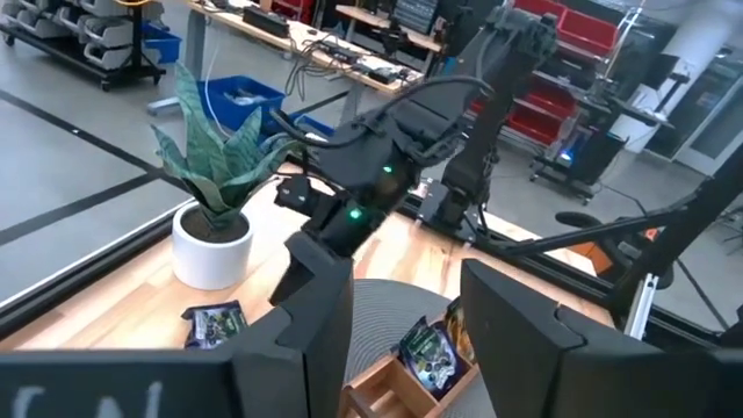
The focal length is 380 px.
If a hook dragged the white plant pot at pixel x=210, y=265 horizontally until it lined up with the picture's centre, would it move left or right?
Right
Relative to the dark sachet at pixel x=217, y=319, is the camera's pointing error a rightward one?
Yes
